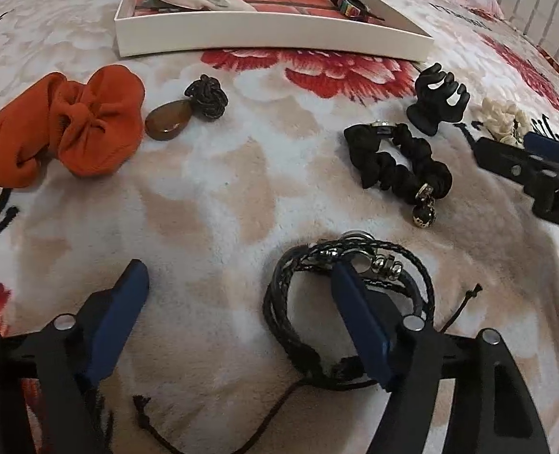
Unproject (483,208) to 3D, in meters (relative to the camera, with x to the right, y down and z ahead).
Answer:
(0.139, -0.007, 0.167)

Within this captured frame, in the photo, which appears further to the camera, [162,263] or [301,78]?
[301,78]

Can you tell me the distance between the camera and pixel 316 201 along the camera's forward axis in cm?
15.2

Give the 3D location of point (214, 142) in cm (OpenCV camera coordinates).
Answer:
(-3.7, -4.8, 16.2)

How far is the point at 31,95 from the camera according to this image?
0.091 meters

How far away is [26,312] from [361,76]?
286 mm

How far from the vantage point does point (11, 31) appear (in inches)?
8.16

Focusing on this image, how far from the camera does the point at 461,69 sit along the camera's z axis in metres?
0.302

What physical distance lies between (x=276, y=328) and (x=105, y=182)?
10.9 cm

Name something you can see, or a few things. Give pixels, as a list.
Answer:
- black braided leather bracelet (281, 304)

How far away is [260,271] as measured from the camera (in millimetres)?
127

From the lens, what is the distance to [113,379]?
89 mm

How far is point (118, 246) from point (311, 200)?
9.6cm

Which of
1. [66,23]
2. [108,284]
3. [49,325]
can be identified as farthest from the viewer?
[66,23]

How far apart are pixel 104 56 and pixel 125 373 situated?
0.240 m

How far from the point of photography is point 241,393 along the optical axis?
95mm

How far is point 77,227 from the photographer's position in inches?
4.61

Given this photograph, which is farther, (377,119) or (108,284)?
(377,119)
